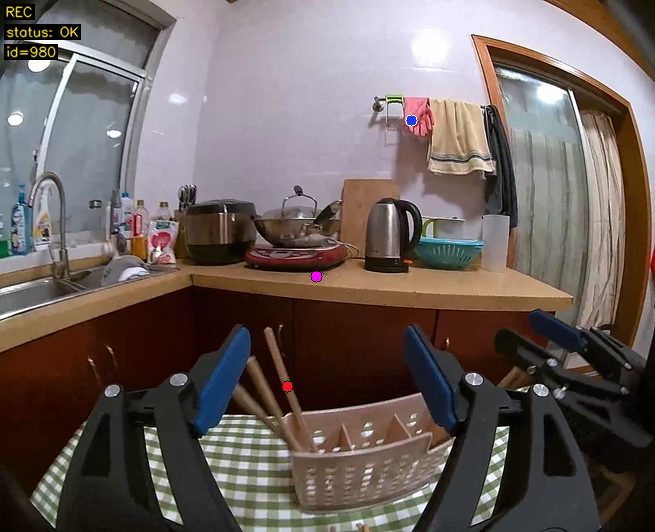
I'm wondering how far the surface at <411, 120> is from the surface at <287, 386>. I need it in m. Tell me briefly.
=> Somewhere around 1.058 meters.
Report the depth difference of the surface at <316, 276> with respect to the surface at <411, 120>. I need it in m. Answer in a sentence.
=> I'd say -0.180 meters.
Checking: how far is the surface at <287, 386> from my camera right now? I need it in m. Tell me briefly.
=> 0.227 meters.
